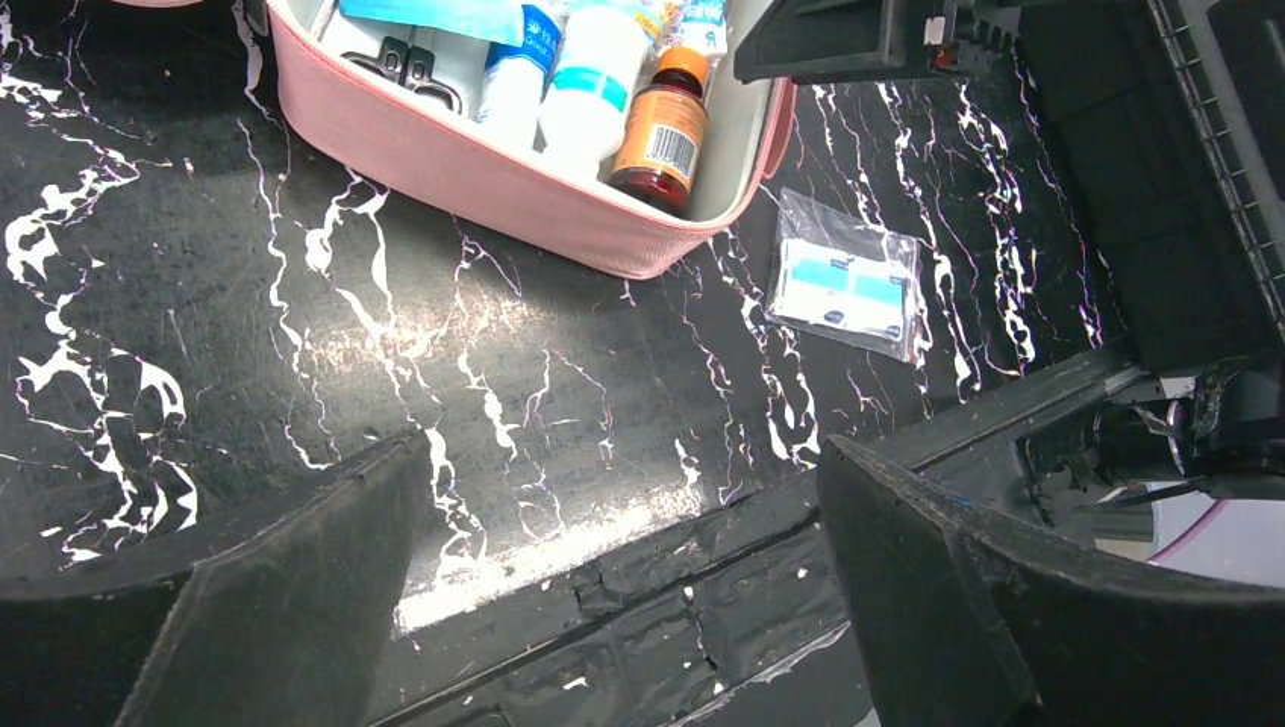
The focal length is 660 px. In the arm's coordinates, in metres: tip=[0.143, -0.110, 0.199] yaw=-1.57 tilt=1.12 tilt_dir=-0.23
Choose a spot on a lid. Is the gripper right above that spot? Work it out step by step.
Lid: pixel (681, 59)
Going straight down, the gripper lands at: (458, 473)
Offset right in the picture ≈ 0.102 m
Offset up in the picture ≈ 0.227 m
Picture right, in the arm's axes = (cos(yaw), sin(yaw)) = (cos(-1.57), sin(-1.57)) = (0.001, -1.000)
Picture up, in the arm's axes = (-sin(yaw), cos(yaw)) = (1.000, 0.001)
Move = offset right · picture right + offset up · picture up = 0.102 · (0.001, -1.000) + 0.227 · (1.000, 0.001) = (0.227, -0.102) m
New position = tip + move = (0.143, -0.110) + (0.227, -0.102) = (0.370, -0.212) m
Length of the move = √(0.227² + (-0.102)²) = 0.249 m
Lined up (within 0.02 m)? 0.249 ≥ 0.02, so no
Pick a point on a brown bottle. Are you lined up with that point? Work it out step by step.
Brown bottle: pixel (667, 121)
Going straight down, the gripper lands at: (458, 473)
Offset right in the picture ≈ 0.088 m
Offset up in the picture ≈ 0.180 m
Picture right, in the arm's axes = (cos(yaw), sin(yaw)) = (cos(-1.57), sin(-1.57)) = (0.001, -1.000)
Picture up, in the arm's axes = (-sin(yaw), cos(yaw)) = (1.000, 0.001)
Move = offset right · picture right + offset up · picture up = 0.088 · (0.001, -1.000) + 0.180 · (1.000, 0.001) = (0.180, -0.088) m
New position = tip + move = (0.143, -0.110) + (0.180, -0.088) = (0.323, -0.198) m
Length of the move = √(0.180² + (-0.088)²) = 0.200 m
Lined up (within 0.02 m)? 0.200 ≥ 0.02, so no
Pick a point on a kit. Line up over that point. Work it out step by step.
Kit: pixel (362, 82)
Going straight down, the gripper lands at: (458, 473)
Offset right in the picture ≈ -0.059 m
Offset up in the picture ≈ 0.145 m
Picture right, in the arm's axes = (cos(yaw), sin(yaw)) = (cos(-1.57), sin(-1.57)) = (0.001, -1.000)
Picture up, in the arm's axes = (-sin(yaw), cos(yaw)) = (1.000, 0.001)
Move = offset right · picture right + offset up · picture up = -0.059 · (0.001, -1.000) + 0.145 · (1.000, 0.001) = (0.145, 0.059) m
New position = tip + move = (0.143, -0.110) + (0.145, 0.059) = (0.288, -0.051) m
Length of the move = √(0.145² + 0.059²) = 0.157 m
Lined up already (within 0.02 m)? 0.157 ≥ 0.02, so no
